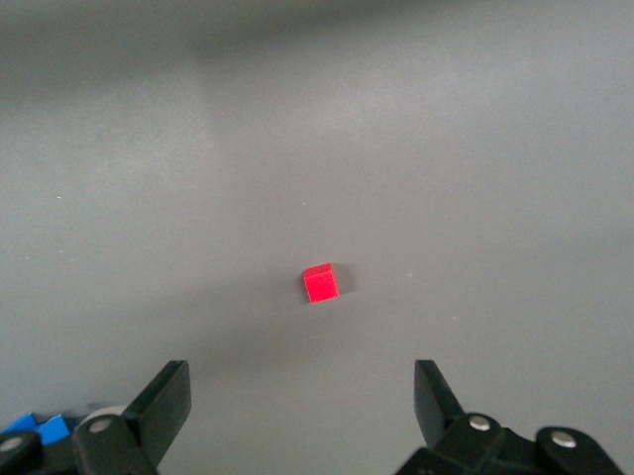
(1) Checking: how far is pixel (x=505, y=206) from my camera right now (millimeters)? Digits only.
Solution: 484
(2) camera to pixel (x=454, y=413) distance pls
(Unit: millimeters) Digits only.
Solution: 113
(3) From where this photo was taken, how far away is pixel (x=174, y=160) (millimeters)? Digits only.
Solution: 471
